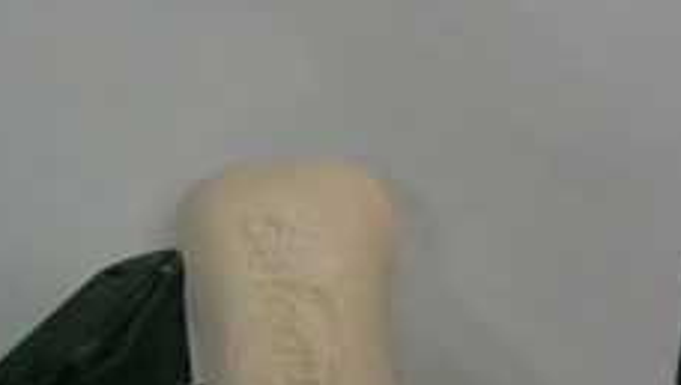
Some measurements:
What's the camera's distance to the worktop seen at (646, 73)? 7.6 inches
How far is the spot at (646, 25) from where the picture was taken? 7.9 inches
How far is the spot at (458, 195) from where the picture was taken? 7.0 inches
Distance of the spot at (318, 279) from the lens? 5.4 inches
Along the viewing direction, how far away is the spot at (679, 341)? 6.4 inches
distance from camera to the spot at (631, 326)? 6.5 inches
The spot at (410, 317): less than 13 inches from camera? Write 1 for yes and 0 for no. 1
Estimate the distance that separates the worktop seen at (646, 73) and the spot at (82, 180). 6.5 inches
